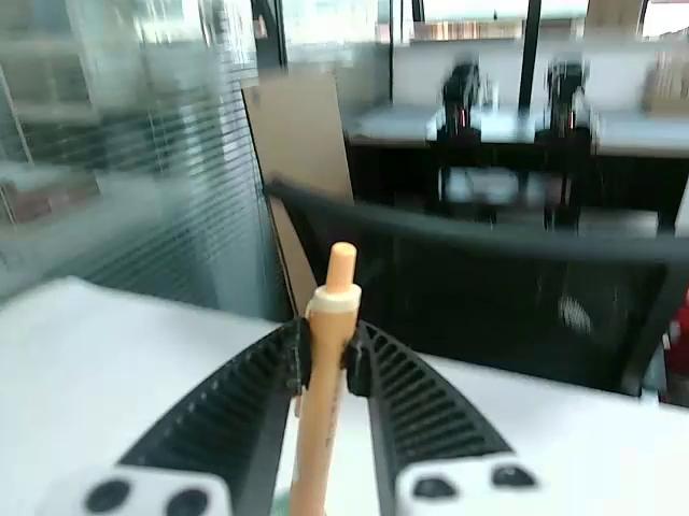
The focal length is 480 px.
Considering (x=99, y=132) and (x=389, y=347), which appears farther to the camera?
(x=99, y=132)

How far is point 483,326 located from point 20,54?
760 millimetres

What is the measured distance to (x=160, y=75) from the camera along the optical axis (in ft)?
3.075

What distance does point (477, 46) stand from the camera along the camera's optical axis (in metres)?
1.921

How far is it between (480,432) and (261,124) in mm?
1124

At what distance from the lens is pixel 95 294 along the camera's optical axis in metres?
0.703

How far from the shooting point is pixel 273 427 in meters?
0.099

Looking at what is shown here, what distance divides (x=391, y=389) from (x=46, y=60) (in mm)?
854

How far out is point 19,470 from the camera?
44.0 centimetres

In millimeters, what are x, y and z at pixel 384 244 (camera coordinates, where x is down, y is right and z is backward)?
(-18, 38, -616)

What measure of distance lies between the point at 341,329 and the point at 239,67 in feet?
3.721

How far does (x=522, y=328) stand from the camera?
0.628 meters

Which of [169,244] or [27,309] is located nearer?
[27,309]

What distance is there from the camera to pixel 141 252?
950 mm

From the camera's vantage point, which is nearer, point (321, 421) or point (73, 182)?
point (321, 421)

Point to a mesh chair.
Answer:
[484, 281]

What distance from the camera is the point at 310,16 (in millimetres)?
1375

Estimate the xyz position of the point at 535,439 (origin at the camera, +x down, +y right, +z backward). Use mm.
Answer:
(166, 165, -446)
